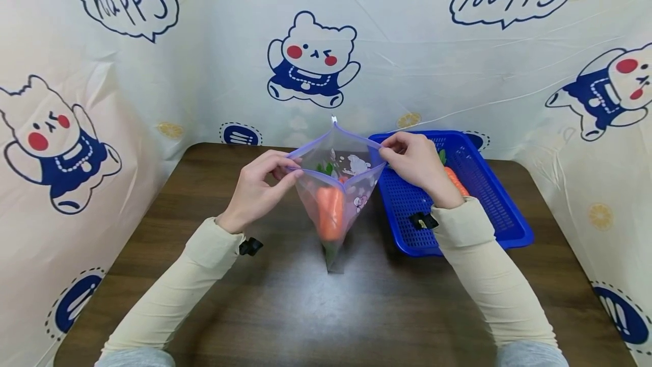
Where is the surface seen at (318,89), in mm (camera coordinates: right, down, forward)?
(-37, -234, 541)

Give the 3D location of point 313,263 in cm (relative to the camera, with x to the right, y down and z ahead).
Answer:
(-4.6, 19.0, 51.0)

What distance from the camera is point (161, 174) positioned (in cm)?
67.5

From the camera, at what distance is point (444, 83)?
0.508 metres

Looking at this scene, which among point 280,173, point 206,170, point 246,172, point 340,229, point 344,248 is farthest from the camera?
point 206,170

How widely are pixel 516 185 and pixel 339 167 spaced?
54.2cm

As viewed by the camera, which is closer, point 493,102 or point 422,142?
point 422,142

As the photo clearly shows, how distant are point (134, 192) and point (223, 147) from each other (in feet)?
0.911

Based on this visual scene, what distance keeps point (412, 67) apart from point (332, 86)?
0.171 metres

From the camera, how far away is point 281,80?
52.8 cm

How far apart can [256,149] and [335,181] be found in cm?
50.0

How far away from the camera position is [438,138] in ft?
2.179

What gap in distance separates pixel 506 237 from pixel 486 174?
0.526 ft

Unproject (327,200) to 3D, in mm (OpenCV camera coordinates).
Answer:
(-16, 40, 486)

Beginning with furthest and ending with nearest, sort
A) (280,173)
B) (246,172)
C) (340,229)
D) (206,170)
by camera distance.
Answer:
1. (206,170)
2. (340,229)
3. (280,173)
4. (246,172)

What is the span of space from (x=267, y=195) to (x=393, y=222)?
0.252m

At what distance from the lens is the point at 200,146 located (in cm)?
75.2

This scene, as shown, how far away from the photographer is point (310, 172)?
34.9cm

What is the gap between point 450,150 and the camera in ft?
2.149

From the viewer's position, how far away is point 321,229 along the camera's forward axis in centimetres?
46.2

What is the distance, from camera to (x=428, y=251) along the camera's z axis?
44.6 cm

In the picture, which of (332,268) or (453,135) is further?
(453,135)

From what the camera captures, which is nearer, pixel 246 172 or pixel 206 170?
pixel 246 172
